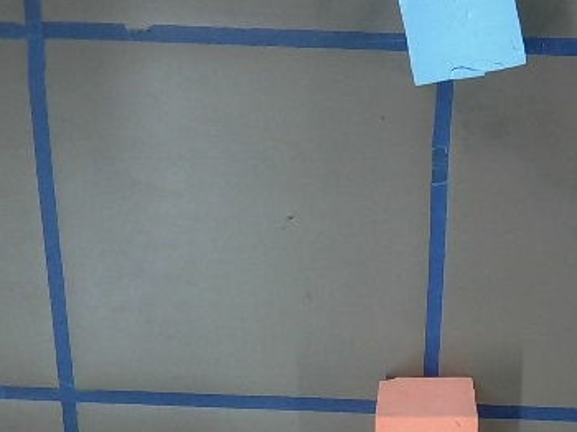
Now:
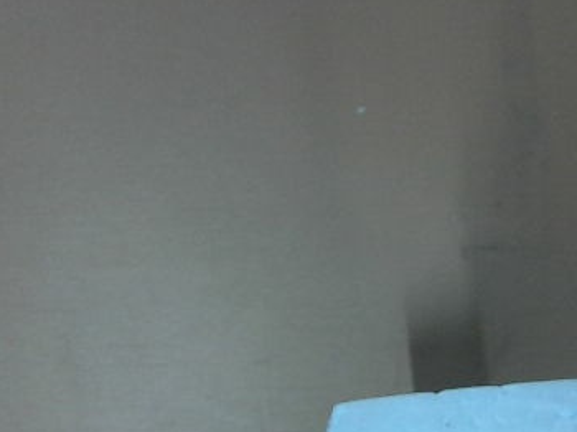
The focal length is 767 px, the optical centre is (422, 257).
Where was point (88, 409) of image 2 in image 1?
out of view
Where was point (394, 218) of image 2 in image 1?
out of view
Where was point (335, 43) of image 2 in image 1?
out of view
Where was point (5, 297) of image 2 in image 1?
out of view
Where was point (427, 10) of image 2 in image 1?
out of view
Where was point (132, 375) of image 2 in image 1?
out of view
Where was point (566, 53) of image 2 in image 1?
out of view
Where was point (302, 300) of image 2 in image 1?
out of view
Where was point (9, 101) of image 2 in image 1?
out of view
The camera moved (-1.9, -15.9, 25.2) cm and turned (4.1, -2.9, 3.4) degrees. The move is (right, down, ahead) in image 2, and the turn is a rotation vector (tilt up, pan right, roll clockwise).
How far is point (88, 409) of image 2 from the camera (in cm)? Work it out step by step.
Same point in image 1: out of view, so can't triangulate
Depth by eye ≈ 21.1 cm
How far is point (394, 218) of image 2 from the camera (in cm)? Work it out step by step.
Same point in image 1: out of view, so can't triangulate
Depth by eye ≈ 19.6 cm
